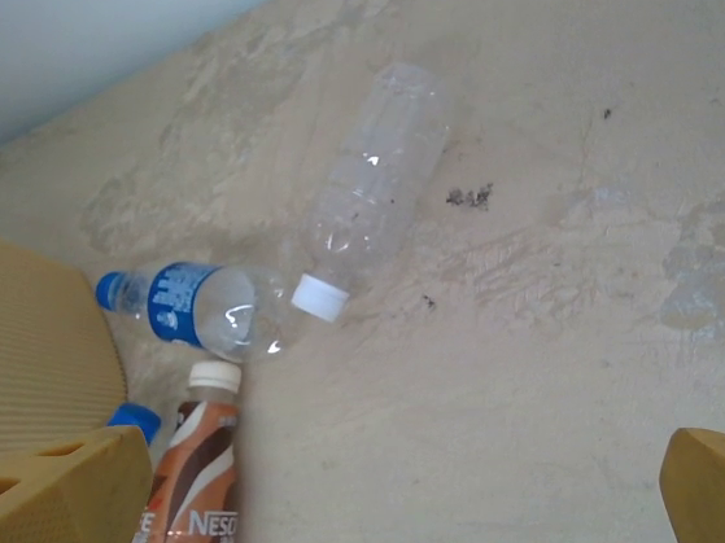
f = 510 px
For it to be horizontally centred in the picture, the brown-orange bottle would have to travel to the right.
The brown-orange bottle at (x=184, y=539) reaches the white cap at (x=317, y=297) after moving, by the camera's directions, 0.069 m right, 0.131 m up and 0.026 m forward.
